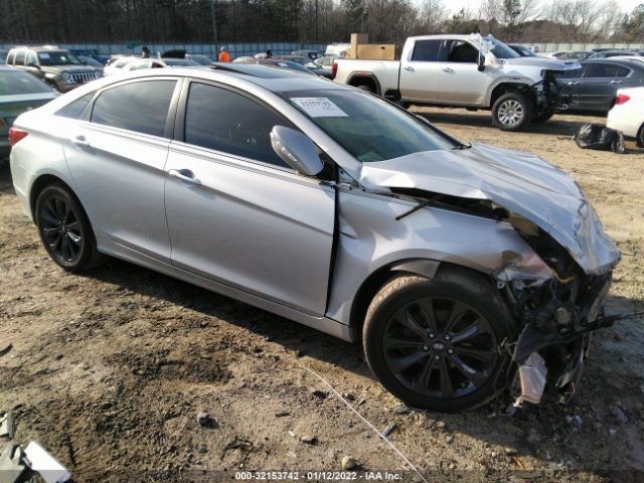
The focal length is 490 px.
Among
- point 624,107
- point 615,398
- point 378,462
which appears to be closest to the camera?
point 378,462

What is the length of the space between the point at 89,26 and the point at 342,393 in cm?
5967

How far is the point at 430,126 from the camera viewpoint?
3879 mm

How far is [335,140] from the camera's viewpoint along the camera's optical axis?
9.26 feet

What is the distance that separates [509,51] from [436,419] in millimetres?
12226

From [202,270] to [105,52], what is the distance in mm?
45753

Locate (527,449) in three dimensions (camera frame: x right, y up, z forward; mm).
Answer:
(1010, -1020, 2426)

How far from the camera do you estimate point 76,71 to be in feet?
51.9

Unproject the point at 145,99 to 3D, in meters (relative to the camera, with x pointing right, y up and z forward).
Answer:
(-1.26, 1.02, 3.53)

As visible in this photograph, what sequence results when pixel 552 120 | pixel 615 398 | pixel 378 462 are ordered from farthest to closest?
pixel 552 120 > pixel 615 398 > pixel 378 462

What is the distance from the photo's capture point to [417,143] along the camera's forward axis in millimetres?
3291

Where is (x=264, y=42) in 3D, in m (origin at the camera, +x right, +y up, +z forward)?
(-6.94, 23.85, 59.31)

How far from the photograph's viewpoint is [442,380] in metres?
2.56

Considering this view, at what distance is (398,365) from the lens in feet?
8.59

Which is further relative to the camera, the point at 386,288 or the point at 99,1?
the point at 99,1

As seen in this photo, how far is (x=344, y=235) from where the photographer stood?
2664 mm

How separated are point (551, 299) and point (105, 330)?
9.09ft

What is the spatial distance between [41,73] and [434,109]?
12.7 m

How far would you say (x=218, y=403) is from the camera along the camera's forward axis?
2693 millimetres

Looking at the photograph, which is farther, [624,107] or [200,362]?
[624,107]

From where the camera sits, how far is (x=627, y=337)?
11.1ft

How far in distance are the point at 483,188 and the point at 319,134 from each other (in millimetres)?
955

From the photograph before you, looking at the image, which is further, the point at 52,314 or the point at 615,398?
the point at 52,314
